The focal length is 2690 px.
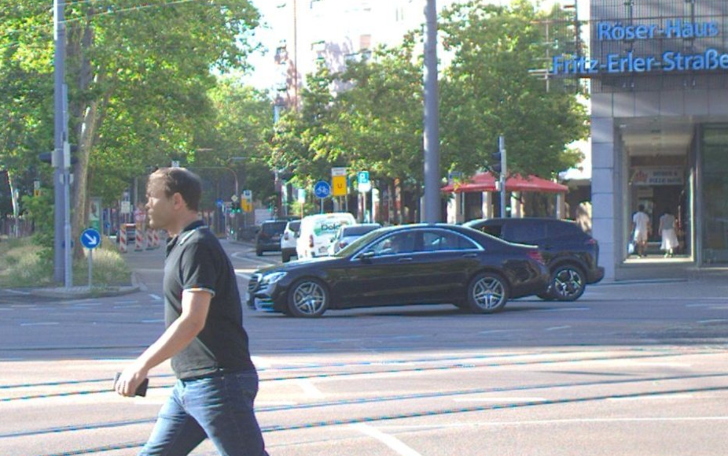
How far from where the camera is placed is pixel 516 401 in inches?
909

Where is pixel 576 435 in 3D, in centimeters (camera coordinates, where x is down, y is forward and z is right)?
(146, 1921, 152)

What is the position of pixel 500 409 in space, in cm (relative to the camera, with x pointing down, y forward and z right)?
(149, 2226, 112)

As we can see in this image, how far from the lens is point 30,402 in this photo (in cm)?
2334

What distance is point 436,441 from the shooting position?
736 inches

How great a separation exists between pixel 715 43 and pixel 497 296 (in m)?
20.2

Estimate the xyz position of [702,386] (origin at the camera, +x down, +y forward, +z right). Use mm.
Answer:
(1447, 24901, 3125)

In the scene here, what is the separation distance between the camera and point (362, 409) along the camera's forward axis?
22.2 m

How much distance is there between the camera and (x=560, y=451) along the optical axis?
59.2ft

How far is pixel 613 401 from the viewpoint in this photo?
23272 millimetres

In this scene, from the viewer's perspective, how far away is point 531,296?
4515cm

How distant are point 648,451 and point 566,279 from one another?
1074 inches

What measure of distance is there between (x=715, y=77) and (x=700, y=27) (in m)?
1.77

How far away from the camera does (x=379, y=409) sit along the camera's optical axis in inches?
876

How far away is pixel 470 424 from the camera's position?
2061cm
